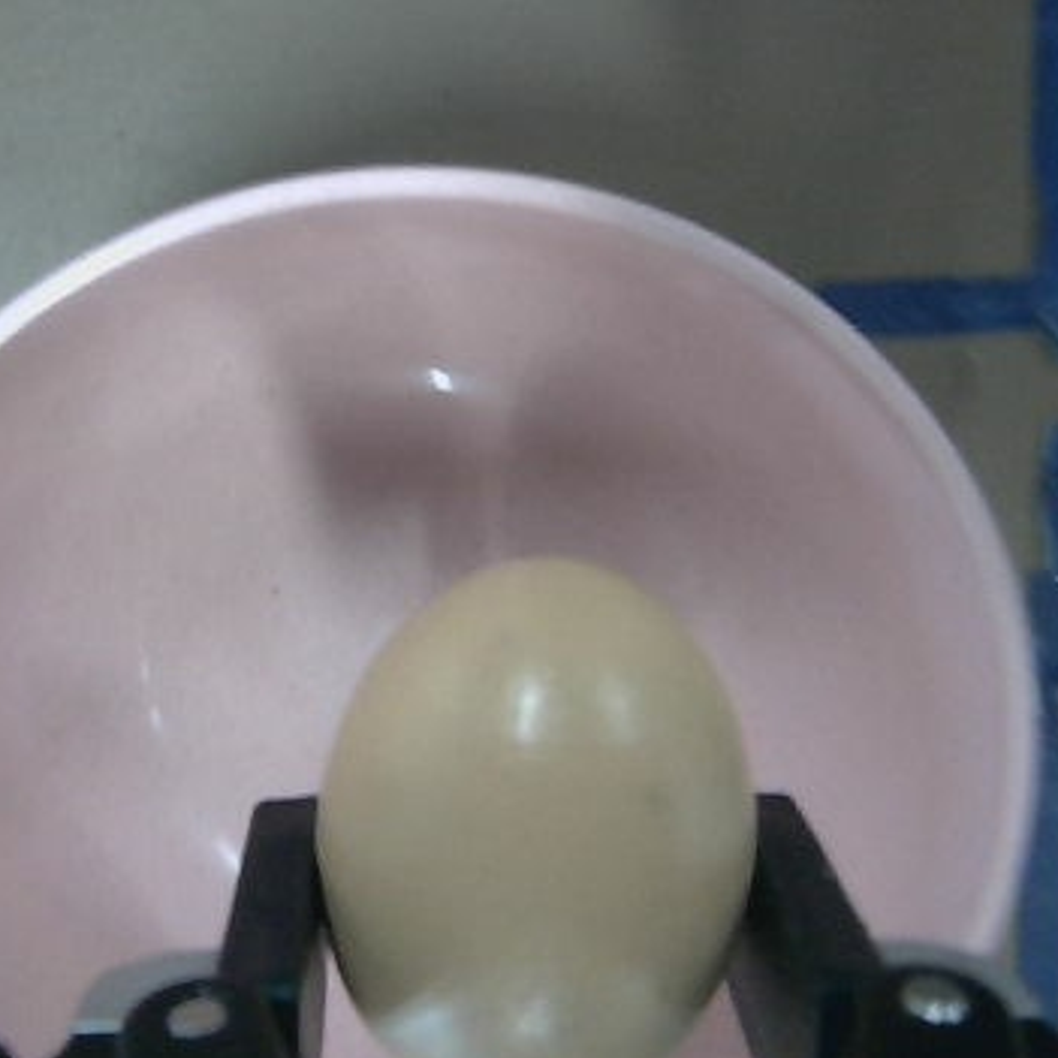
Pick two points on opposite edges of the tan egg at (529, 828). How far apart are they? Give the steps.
True span ≈ 4.4 cm
Endpoints: (318, 828), (755, 828)
Apparent span = 755 - 318 = 437 px
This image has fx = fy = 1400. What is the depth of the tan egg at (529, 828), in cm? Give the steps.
Distance from the camera = focal length × true span / apparent span = 1400 × 4.4 / 437 = 14.1 cm
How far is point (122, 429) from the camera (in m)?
0.207
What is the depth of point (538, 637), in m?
0.142
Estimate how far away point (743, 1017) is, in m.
0.149
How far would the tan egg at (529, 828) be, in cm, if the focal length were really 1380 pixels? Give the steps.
Distance from the camera = focal length × true span / apparent span = 1380 × 4.4 / 437 = 13.9 cm
